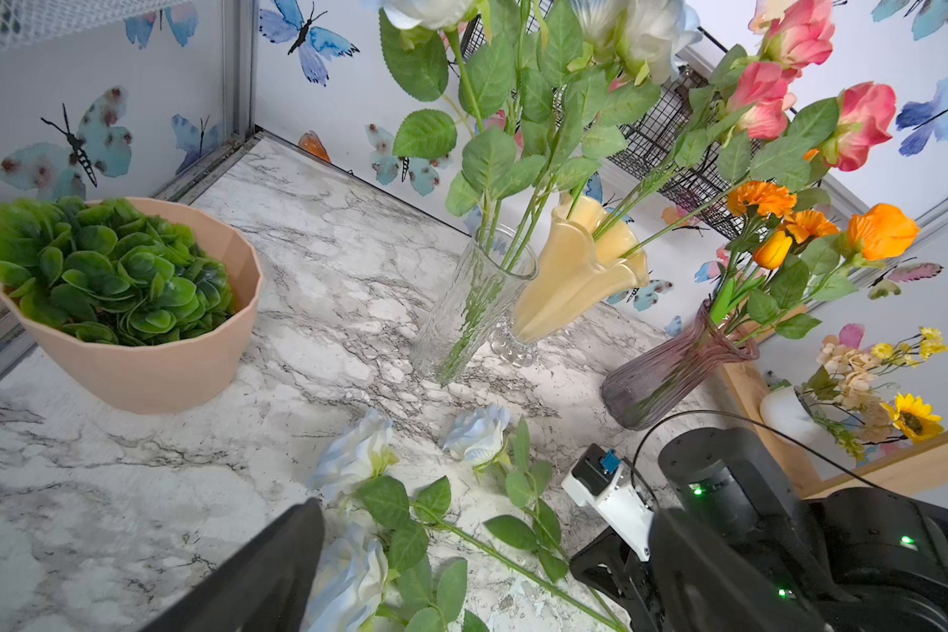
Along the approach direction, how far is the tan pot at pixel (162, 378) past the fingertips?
15 centimeters
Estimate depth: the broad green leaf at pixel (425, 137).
27 centimeters
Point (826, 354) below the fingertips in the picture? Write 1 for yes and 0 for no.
0
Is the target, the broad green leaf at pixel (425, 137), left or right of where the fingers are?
Left
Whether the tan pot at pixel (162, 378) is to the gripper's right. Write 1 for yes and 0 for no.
0
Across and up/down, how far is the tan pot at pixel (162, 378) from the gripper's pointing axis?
Left 23 centimeters and down 6 centimeters
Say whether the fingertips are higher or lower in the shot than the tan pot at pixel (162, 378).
Lower
